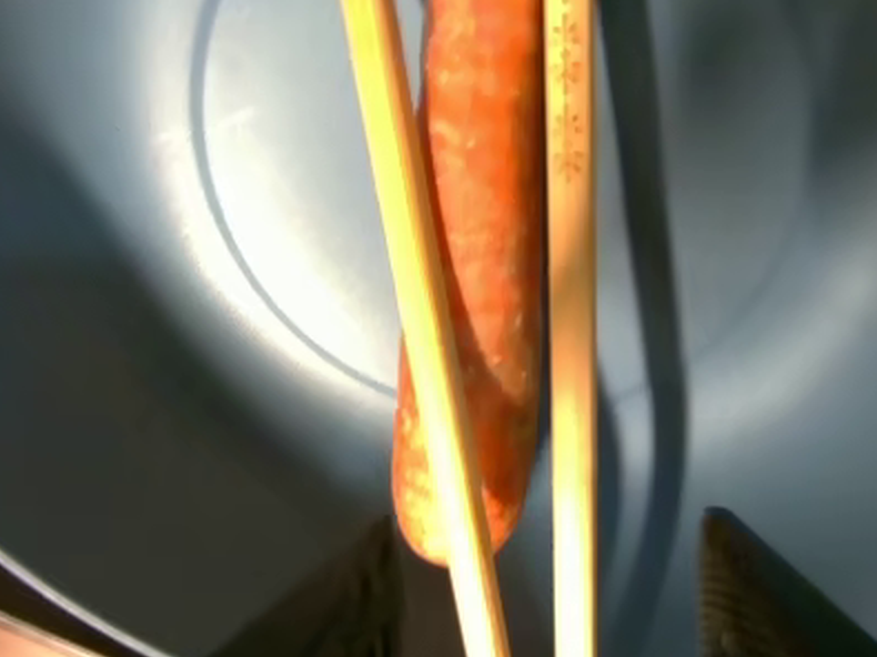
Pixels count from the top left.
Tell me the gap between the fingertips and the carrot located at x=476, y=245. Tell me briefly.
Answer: My estimate: 5.1 cm.
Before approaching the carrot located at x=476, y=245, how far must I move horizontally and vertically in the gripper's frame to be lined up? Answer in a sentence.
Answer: Move the gripper 0.9 cm to the left and 3.2 cm up.
